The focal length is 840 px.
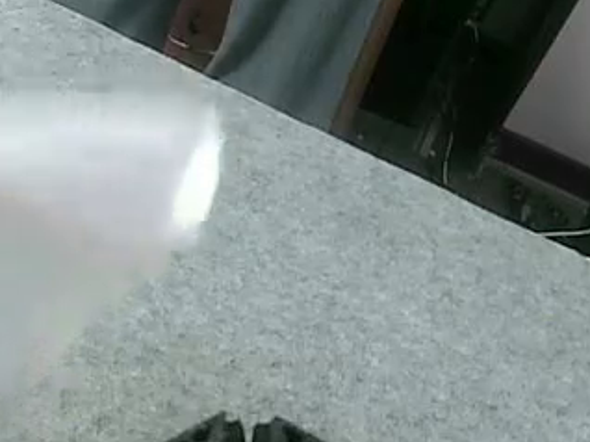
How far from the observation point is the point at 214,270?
1.426 feet

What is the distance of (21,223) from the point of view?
0.167 metres

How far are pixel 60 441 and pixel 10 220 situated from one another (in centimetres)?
20.7

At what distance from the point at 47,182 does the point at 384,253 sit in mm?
331

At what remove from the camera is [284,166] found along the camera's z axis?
0.507 metres

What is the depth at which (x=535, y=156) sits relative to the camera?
1.830m

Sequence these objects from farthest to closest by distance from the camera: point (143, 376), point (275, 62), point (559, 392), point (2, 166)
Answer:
point (275, 62), point (559, 392), point (143, 376), point (2, 166)

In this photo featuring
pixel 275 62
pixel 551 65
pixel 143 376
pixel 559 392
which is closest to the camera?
pixel 143 376

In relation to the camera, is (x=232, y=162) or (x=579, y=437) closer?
(x=579, y=437)

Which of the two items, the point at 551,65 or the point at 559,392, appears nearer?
the point at 559,392

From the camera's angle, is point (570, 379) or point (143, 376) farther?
point (570, 379)

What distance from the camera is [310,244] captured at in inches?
18.37

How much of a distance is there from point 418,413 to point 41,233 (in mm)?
276

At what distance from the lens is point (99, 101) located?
0.502 m

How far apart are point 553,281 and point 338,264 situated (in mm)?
137

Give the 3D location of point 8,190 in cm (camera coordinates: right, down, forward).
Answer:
(-5.3, -0.6, 16.0)

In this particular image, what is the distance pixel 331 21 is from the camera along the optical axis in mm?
1114

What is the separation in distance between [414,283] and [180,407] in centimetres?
15.9

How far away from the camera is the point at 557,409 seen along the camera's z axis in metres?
0.431

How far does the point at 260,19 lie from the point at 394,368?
0.779 meters

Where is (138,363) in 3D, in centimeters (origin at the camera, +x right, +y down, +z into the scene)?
(-7.2, 6.5, 38.4)

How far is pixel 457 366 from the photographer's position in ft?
1.420

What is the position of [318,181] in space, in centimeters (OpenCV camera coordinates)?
(1.4, -2.4, 50.6)
